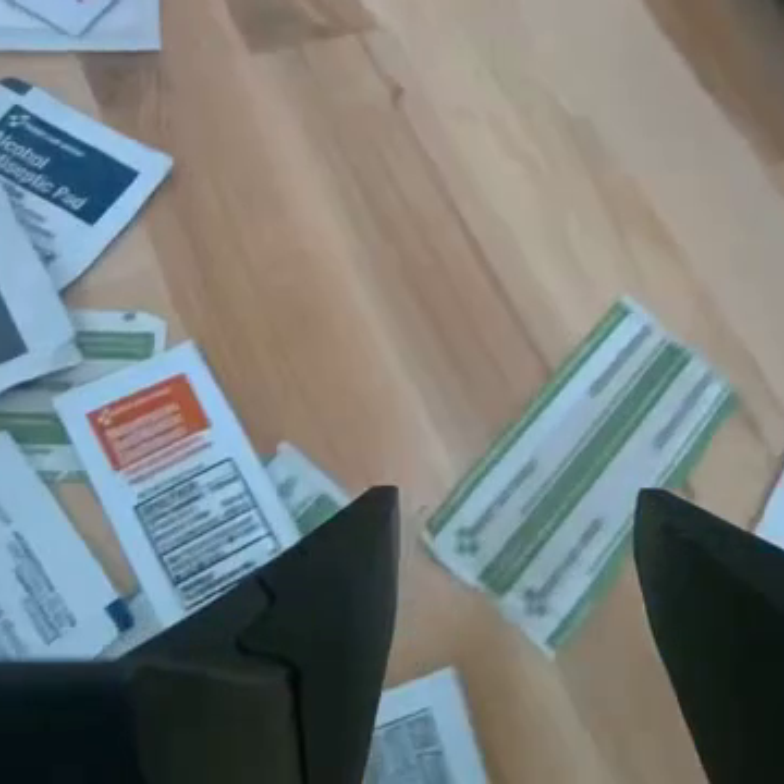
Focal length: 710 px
1. Is it accurate to tell a viewer of this photo that the thin white packet located at (81, 175) sits on the right side of the green-and-white packet located at (530, 525)?
No
2. Would the centre of the photo get closer to the thin white packet located at (81, 175) if the thin white packet located at (81, 175) were nudged slightly leftward?
No
3. To make the centring error on the green-and-white packet located at (530, 525) worse, should the camera be rotated left or right?
Left
